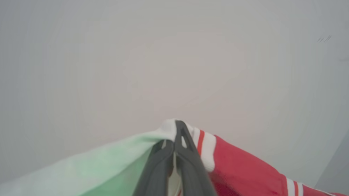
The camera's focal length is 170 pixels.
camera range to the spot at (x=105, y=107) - 29.4 centimetres
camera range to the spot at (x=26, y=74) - 27.6 centimetres
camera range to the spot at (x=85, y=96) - 28.5 centimetres
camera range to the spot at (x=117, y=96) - 29.8 centimetres
